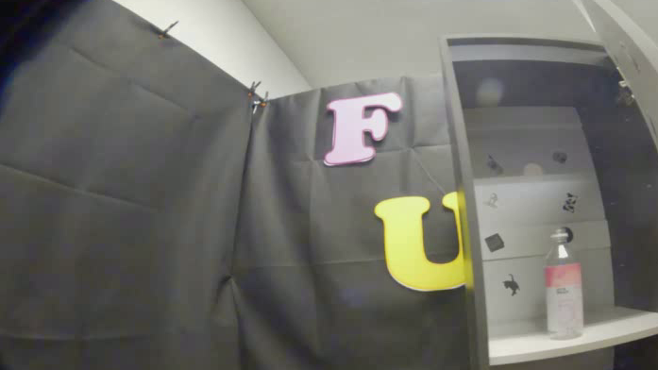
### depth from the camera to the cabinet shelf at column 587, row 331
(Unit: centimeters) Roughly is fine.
31

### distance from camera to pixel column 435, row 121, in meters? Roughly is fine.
1.06

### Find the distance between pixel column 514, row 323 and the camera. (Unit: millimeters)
499

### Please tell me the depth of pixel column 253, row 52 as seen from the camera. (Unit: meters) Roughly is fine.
2.15

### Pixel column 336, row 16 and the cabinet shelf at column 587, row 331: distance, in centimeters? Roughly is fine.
276

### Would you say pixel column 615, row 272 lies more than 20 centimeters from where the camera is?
Yes

